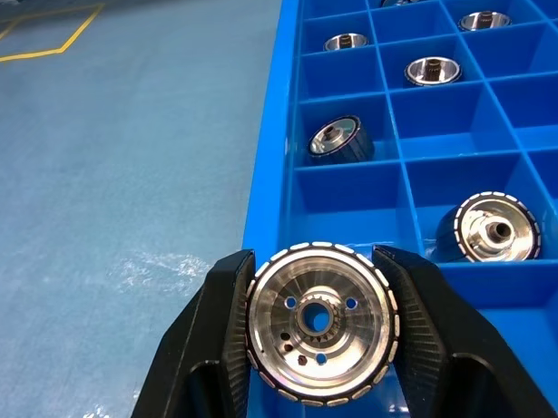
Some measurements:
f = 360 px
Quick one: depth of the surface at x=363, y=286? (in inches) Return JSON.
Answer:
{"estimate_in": 3.4}
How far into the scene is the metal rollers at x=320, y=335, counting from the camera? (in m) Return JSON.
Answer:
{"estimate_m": 0.086}
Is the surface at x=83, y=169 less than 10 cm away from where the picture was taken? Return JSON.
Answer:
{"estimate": false}
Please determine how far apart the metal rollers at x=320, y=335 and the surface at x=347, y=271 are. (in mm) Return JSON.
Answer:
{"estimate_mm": 17}
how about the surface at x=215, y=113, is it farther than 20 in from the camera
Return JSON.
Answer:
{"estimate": false}
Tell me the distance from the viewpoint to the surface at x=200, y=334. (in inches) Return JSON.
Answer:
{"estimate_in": 2.7}
